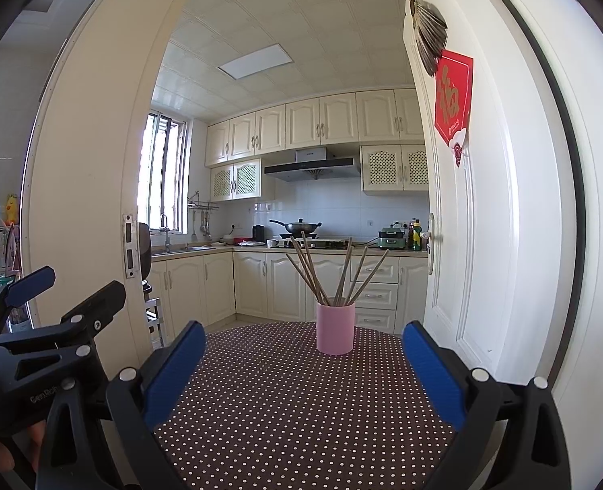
[request] Looking at this photo, what's the depth of point <268, 163>? Use a full sentence.
[reply] Relative to the camera, point <268, 163> sits at a depth of 2.56 meters.
[request] Depth estimate for point <194, 95>, please. Use a full sentence.
[reply] From the viewpoint of this photo, point <194, 95> is 1.97 meters away.
[request] Is point <436, 178> located more distant from the camera compared to point <280, 60>?
[reply] no
[request] please estimate depth for point <375, 128>
Use a full sentence.
[reply] Seen from the camera, point <375, 128> lies at a depth of 1.95 meters.
[request] what depth is point <177, 350> at
Tell me briefly.
[reply] Judging by eye, point <177, 350> is 0.08 meters from the camera.
[request] Work out how far point <309, 116> is from the camera's viewpoint. Tell me briefly.
[reply] The camera sees point <309, 116> at a depth of 2.17 meters.
[request] Measure how far point <280, 60> and point <309, 116> are from each other. Use a full sentence.
[reply] Measured point to point, point <280, 60> and point <309, 116> are 0.69 meters apart.
